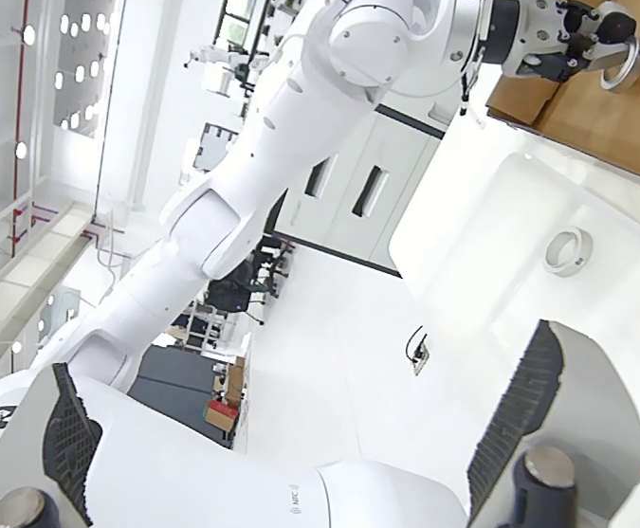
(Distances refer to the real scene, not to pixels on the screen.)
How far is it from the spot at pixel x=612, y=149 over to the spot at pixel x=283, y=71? I get 34 cm.
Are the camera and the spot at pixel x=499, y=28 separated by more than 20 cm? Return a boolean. True
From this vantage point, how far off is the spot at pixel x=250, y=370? The camera is 528 cm from the spot at pixel x=250, y=370.
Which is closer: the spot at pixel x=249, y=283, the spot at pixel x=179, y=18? The spot at pixel x=249, y=283 is the nearer one.
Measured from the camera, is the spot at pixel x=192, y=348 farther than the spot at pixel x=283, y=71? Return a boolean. True
